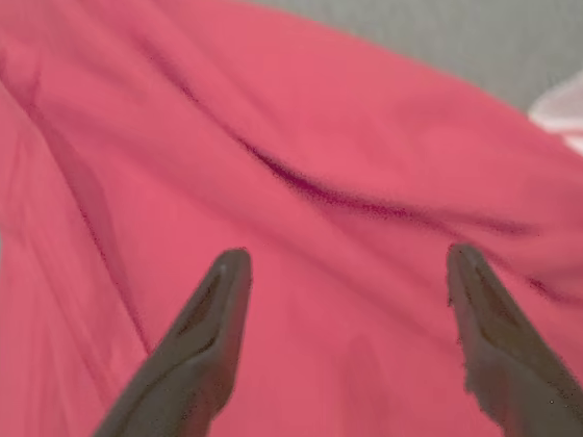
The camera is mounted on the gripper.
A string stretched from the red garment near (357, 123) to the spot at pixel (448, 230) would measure 1.9 inches.
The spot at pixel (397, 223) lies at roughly 6.6 inches from the camera.
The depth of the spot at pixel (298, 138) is 6.8 inches.
